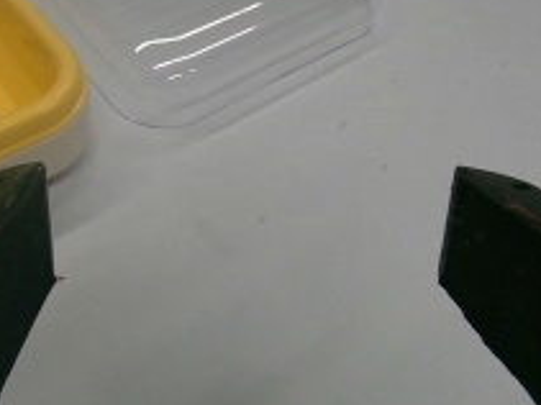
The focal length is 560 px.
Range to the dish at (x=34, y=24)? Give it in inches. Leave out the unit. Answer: 6.3
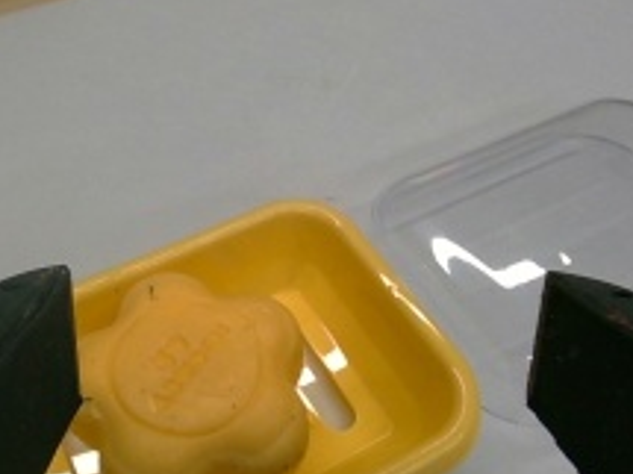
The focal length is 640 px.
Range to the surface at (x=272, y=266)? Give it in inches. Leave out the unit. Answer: 8.2
